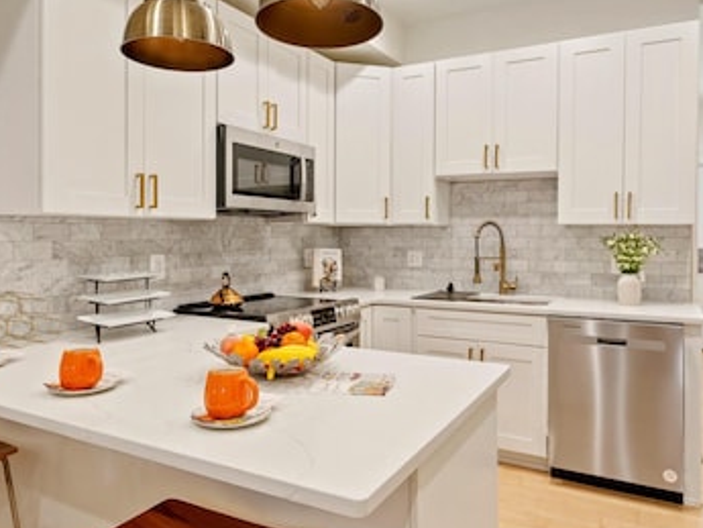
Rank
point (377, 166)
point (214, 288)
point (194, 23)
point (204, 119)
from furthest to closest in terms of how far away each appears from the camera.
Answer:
point (377, 166)
point (214, 288)
point (204, 119)
point (194, 23)

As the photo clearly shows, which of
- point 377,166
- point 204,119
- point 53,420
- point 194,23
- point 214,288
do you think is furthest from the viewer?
point 377,166

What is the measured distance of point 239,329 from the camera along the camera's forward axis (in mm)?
2521

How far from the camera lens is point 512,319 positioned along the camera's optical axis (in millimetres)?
3126

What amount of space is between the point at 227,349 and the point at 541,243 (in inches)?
106

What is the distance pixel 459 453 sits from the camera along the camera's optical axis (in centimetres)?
134

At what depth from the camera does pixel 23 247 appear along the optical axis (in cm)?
228

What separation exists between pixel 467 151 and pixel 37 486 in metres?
2.88

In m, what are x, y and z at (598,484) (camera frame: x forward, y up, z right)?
(2.96, -1.18, 1.33)

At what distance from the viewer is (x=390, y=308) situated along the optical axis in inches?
138

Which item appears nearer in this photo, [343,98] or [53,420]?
[53,420]

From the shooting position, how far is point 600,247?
353 cm

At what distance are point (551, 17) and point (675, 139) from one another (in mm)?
1213

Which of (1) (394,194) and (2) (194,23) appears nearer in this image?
(2) (194,23)

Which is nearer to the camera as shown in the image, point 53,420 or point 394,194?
point 53,420

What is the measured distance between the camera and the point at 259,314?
9.15ft

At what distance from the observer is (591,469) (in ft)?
9.63

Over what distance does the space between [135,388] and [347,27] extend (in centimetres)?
116

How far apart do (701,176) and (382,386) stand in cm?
621

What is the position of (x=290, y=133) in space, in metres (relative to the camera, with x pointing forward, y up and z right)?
(3.30, 0.76, -0.35)

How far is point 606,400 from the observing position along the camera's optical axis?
288 cm

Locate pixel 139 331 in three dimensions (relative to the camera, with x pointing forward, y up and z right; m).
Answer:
(2.52, -0.30, -0.94)

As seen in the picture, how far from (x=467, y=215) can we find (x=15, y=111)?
9.14 feet
